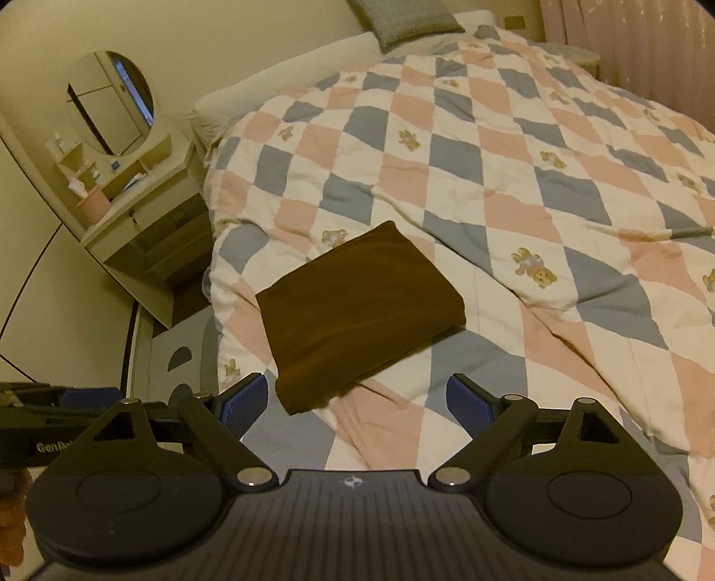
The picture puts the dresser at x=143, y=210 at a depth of 43.2 in.
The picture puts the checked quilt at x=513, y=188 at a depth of 22.6 in.
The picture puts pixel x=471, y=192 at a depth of 23.6 in.
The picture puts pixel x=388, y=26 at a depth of 40.0 in.
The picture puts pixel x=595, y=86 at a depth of 29.0 in.
